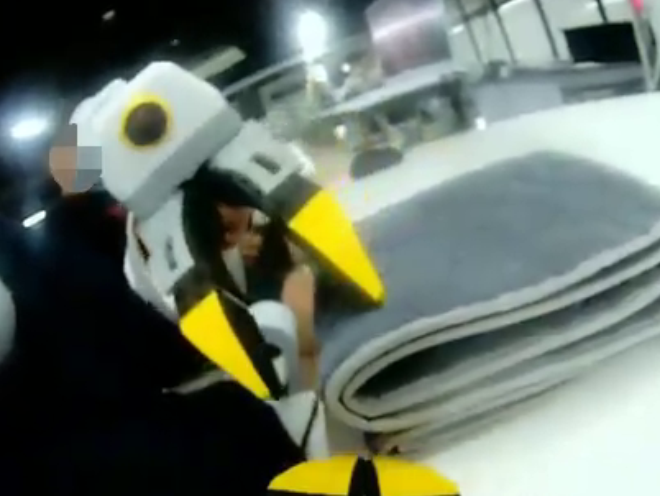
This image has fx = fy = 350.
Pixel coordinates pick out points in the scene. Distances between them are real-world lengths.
As the crow flies, pixel (368, 178) to pixel (580, 491) is twenty-two inches.
The picture puts pixel (368, 178) at a depth of twenty-three inches.
Seen from the camera, pixel (363, 107) lies at a depth of twenty-four inches.
The distance between the camera and pixel (557, 137) comes out to eighteen inches.
From the lens, pixel (192, 102) is about six inches away.
